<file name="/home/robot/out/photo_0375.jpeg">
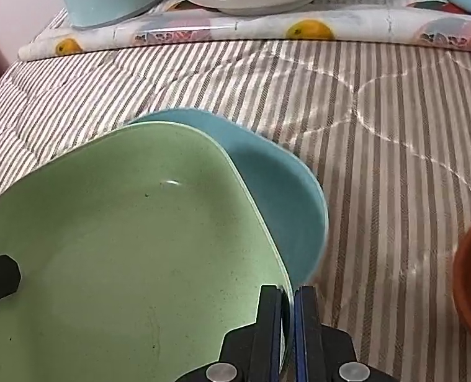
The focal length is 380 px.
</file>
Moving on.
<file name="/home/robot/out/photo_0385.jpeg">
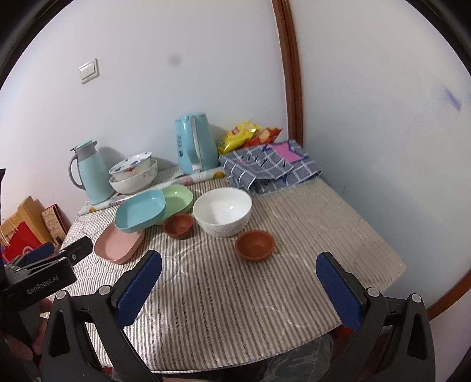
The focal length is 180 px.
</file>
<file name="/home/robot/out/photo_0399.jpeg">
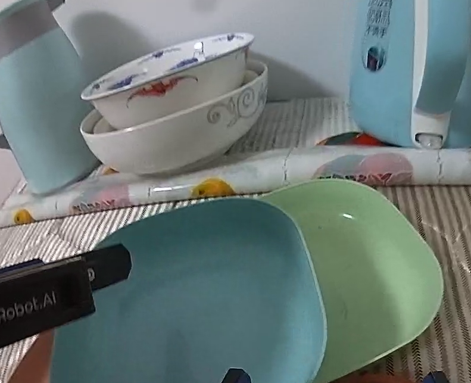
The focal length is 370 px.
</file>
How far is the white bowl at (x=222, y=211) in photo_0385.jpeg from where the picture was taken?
410 mm
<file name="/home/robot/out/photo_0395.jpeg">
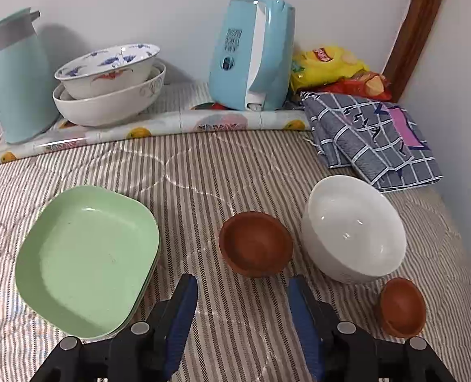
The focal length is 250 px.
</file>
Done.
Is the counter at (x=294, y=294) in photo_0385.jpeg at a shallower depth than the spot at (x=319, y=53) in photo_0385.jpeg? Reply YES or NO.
YES
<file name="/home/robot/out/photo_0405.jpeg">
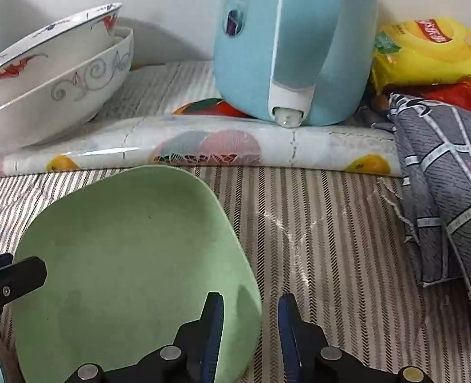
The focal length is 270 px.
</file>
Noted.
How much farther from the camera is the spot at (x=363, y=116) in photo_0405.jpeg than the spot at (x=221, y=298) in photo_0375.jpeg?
87 mm
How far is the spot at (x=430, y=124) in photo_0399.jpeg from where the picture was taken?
270 mm
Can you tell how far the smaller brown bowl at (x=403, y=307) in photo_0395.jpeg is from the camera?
213 mm
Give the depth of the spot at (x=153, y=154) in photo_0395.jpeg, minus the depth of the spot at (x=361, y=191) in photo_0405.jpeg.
140 mm
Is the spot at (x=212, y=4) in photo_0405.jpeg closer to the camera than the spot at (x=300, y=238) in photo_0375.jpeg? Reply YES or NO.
NO
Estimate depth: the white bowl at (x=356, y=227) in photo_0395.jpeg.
267 mm
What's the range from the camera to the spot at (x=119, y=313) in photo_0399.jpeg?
202 mm
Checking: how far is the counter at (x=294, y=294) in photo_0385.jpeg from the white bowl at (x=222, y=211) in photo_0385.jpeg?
236 mm
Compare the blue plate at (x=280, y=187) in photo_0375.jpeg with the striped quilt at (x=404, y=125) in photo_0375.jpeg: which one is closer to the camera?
the blue plate
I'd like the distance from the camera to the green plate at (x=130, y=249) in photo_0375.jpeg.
172 mm
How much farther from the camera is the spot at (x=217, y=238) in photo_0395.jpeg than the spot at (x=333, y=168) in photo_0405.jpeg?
69 mm
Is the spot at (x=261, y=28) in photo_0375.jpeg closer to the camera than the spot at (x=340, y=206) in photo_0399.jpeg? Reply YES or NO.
NO
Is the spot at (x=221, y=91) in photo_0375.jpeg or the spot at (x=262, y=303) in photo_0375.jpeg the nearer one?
the spot at (x=262, y=303) in photo_0375.jpeg
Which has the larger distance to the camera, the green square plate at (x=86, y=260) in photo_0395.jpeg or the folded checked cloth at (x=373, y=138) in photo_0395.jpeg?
the folded checked cloth
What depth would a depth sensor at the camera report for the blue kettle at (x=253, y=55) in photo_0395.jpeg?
335 mm
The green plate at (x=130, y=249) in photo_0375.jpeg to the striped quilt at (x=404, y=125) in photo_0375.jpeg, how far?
177 mm
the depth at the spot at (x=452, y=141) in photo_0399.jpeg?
277 mm
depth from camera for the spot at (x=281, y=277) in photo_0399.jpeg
187 mm
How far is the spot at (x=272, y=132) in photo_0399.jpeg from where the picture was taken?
389 mm
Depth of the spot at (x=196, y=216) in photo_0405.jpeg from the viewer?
160 mm
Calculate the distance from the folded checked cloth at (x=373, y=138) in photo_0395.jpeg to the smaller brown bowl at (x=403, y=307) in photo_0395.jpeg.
275 mm
